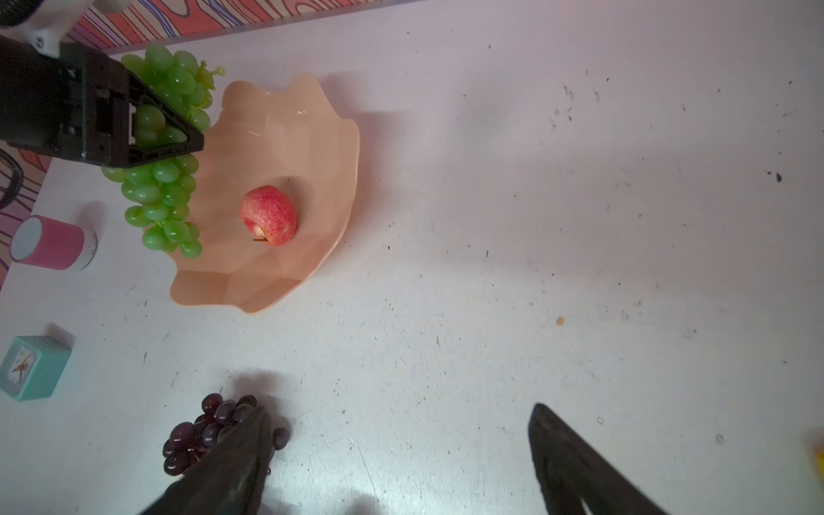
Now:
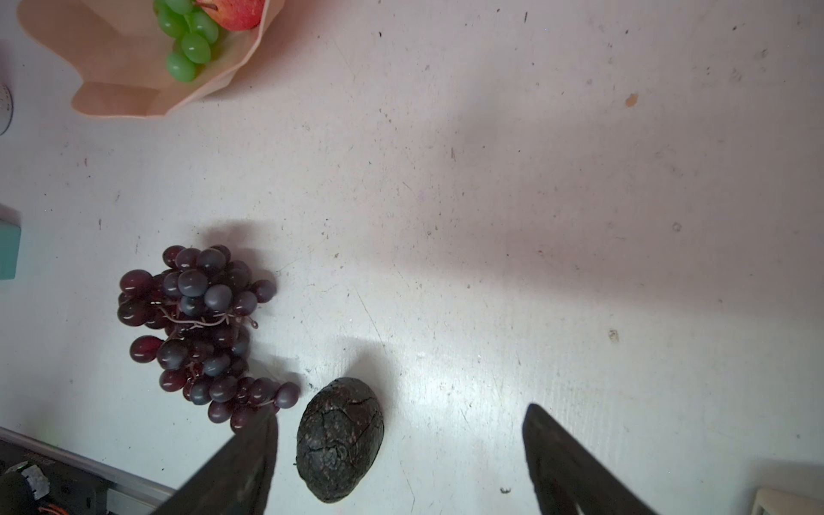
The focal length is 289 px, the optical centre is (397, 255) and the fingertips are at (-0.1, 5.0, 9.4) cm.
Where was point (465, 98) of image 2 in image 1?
[447, 301]
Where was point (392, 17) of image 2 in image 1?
[398, 238]
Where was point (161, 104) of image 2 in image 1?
[234, 290]
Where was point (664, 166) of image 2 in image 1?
[587, 372]
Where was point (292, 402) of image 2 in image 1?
out of view
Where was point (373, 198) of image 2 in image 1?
[376, 366]
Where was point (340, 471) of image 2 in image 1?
out of view
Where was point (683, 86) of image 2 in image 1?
[592, 316]
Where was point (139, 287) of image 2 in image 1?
[184, 439]
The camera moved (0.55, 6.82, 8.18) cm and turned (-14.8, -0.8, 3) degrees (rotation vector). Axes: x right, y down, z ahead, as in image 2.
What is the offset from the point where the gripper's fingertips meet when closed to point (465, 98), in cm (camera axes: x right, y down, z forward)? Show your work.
Same point in image 1: (447, 301)
Lens distortion: small, but non-square pixels can throw off triangulation
Depth by eye ≈ 20.1 cm
Right of the camera ≈ 4.8 cm
Down from the camera ≈ -10.3 cm
From the fingertips = (right, down, depth) - fingertips = (4.8, -10.3, 20.1) - (-0.1, 5.0, 9.4) = (4.9, -15.3, 10.7) cm
Between the fingers? no
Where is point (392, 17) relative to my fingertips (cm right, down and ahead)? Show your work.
Same point in image 1: (398, 238)
Lens distortion: small, but non-square pixels can throw off triangulation
Depth by eye ≈ 21.3 cm
Right of the camera ≈ -0.3 cm
Down from the camera ≈ -16.5 cm
From the fingertips = (right, down, depth) - fingertips = (-0.3, -16.5, 21.3) - (-0.1, 5.0, 9.4) = (-0.2, -21.5, 11.9) cm
Between the fingers? no
